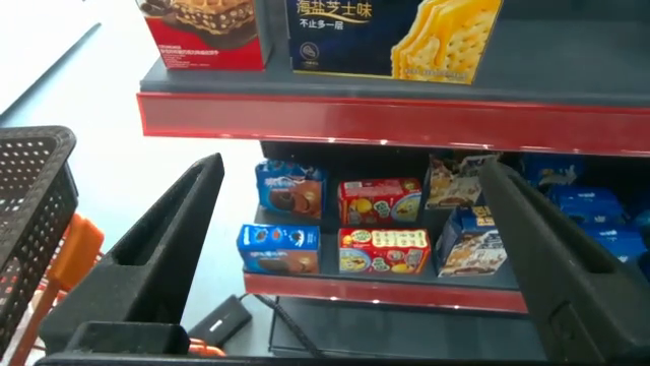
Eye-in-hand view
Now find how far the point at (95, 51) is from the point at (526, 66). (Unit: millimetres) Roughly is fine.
Best guess: 2412 millimeters.

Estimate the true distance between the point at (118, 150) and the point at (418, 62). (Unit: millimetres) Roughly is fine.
Estimated: 1621 millimeters.

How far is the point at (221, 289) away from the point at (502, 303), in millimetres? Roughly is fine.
Roughly 833 millimeters in a straight line.

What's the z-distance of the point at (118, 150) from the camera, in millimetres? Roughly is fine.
Maybe 1523 millimeters.

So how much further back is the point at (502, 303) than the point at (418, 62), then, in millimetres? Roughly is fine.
Roughly 307 millimeters.

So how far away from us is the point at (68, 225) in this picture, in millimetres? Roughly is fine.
About 357 millimeters from the camera.

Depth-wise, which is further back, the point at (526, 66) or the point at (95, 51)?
The point at (95, 51) is farther.

